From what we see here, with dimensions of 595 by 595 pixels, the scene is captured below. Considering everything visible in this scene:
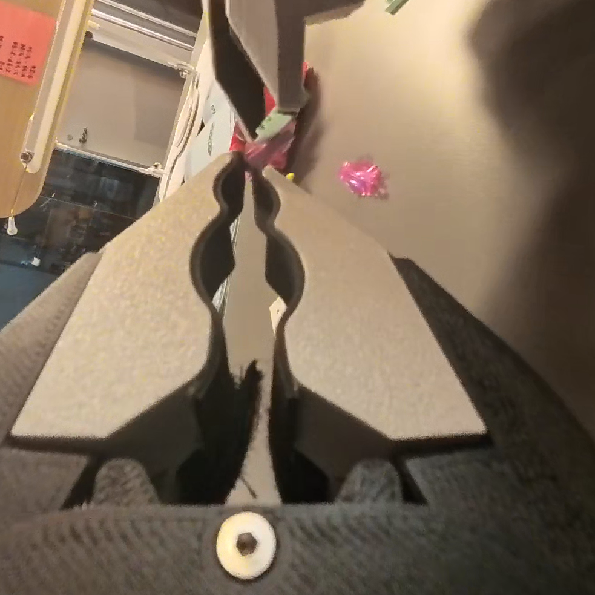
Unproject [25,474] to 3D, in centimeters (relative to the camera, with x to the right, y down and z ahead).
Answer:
(-3.4, 2.1, 6.2)

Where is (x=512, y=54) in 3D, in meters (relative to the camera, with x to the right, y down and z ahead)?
(0.061, -0.070, 0.135)

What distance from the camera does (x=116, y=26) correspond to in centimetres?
373.9

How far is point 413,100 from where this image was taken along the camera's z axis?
172 millimetres

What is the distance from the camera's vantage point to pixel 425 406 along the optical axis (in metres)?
0.07

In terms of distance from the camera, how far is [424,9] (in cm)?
17.5

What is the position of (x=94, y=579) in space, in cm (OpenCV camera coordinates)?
(-2.0, 2.7, 5.2)

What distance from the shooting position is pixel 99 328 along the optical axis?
0.08 meters

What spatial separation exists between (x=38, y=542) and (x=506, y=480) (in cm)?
5.4

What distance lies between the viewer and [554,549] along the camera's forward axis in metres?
0.06

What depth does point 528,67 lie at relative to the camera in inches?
5.09

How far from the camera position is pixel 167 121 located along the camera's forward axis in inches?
159.92

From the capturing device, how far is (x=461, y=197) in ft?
0.47

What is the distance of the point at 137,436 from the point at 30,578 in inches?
0.77
